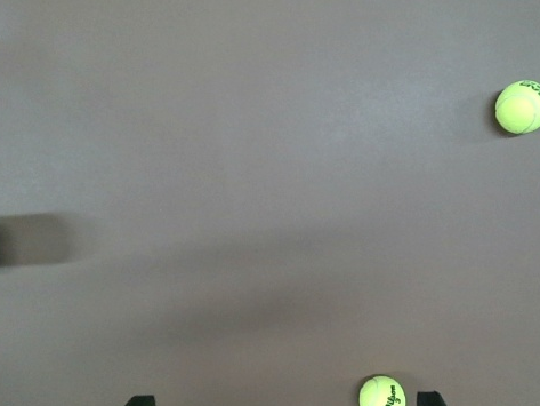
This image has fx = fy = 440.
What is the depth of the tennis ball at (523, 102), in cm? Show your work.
Physical size ≈ 6.6 cm
Edge pixels: (523, 80), (523, 133)
Apparent size = 133 - 80 = 53 px
Distance from the camera = focal length * physical size / apparent size = 440 * 6.6 / 53 = 54.8 cm
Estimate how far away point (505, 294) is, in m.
0.654
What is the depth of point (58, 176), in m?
0.650
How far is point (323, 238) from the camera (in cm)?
65.1
